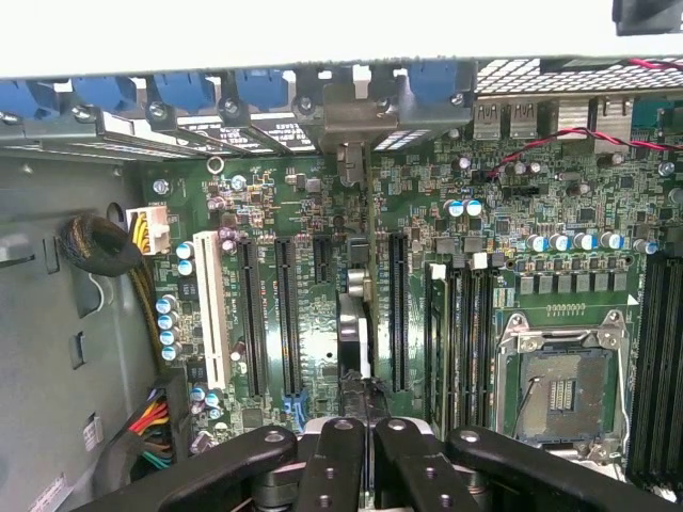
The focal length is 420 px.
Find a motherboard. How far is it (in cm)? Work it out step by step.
Location: (475, 290)
Edge pixels: (155, 277), (642, 302)
Apparent size = sqrt((642 - 155)^2 + (302 - 277)^2) = 488 px
True size ≈ 27.2 cm
Distance = focal length * true size / apparent size = 420 * 27.2 / 488 = 23.4 cm
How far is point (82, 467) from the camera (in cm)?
17.7
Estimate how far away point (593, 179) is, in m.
0.22
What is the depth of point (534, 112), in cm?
20.1
